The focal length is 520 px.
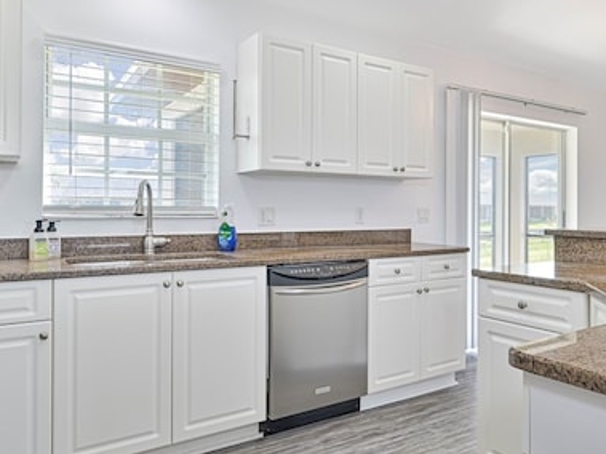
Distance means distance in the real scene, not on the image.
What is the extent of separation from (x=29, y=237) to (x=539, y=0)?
3599mm

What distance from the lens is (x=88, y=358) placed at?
7.52 feet

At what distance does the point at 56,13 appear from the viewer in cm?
282

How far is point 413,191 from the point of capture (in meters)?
4.04

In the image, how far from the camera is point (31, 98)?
2.77 m

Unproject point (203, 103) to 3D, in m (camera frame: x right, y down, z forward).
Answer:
(-0.59, -0.75, 3.22)

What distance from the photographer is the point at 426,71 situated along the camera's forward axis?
12.0 feet

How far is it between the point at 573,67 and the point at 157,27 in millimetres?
3810

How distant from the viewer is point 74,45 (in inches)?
112

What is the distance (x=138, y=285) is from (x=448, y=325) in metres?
2.01

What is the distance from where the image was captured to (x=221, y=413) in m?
2.61

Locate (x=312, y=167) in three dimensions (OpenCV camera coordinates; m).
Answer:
(0.07, -0.37, 3.23)

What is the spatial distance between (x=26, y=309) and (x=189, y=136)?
1390mm

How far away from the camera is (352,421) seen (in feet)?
9.73

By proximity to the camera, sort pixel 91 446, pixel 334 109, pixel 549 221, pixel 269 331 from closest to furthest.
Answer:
pixel 91 446 → pixel 269 331 → pixel 334 109 → pixel 549 221

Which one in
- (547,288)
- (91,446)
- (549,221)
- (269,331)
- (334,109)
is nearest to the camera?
(547,288)

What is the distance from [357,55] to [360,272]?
142cm

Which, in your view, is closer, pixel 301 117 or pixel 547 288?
pixel 547 288

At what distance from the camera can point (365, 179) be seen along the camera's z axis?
3793 mm

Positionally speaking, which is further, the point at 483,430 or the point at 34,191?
the point at 34,191

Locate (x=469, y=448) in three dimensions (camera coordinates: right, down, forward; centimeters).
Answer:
(85, 112, 255)

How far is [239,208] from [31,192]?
1.12 meters

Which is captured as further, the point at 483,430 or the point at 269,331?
the point at 269,331
